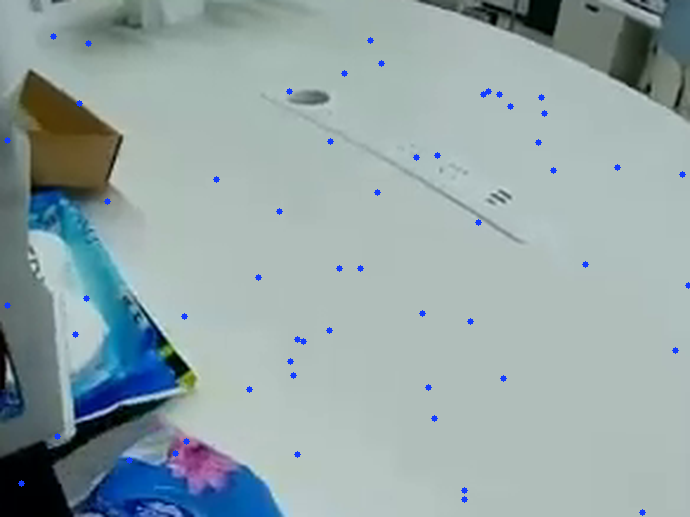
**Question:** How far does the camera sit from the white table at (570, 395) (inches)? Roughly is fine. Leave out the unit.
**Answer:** 9

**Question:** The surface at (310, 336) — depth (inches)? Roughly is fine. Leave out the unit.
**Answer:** 9

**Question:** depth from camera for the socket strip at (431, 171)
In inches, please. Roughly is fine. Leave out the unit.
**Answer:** 15

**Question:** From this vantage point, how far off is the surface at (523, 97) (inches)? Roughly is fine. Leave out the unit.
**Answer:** 21

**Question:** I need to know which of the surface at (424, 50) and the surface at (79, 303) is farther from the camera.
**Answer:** surface at (424, 50)

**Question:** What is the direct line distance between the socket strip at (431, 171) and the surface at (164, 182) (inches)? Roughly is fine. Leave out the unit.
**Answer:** 8

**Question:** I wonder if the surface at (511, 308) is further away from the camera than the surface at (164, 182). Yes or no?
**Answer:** no

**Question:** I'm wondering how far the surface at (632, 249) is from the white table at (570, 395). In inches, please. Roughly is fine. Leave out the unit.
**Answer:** 7

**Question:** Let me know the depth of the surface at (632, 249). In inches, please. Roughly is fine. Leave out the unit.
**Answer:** 13

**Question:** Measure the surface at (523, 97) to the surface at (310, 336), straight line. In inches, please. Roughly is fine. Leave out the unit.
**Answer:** 18

